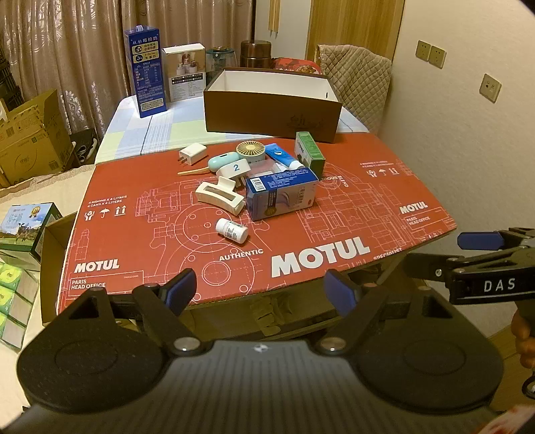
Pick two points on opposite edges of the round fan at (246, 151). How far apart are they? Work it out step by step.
True span ≈ 5.9 cm
Endpoints: (236, 151), (264, 151)
Apparent span = 264 - 236 = 28 px
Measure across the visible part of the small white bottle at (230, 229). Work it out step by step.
True span ≈ 5.3 cm
Endpoints: (216, 223), (247, 237)
Apparent span = √((247 - 216)² + (237 - 223)²) = 34 px
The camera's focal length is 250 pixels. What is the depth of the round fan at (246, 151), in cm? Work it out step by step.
Distance from the camera = focal length × true span / apparent span = 250 × 5.9 / 28 = 52.7 cm
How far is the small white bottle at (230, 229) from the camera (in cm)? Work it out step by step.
Distance from the camera = focal length × true span / apparent span = 250 × 5.3 / 34 = 39.0 cm
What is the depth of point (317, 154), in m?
0.49
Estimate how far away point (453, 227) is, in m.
0.43
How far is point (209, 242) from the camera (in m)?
0.39
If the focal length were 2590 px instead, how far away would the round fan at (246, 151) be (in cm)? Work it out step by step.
Distance from the camera = focal length × true span / apparent span = 2590 × 5.9 / 28 = 545.8 cm
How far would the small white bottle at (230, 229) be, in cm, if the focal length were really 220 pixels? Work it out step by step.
Distance from the camera = focal length × true span / apparent span = 220 × 5.3 / 34 = 34.3 cm
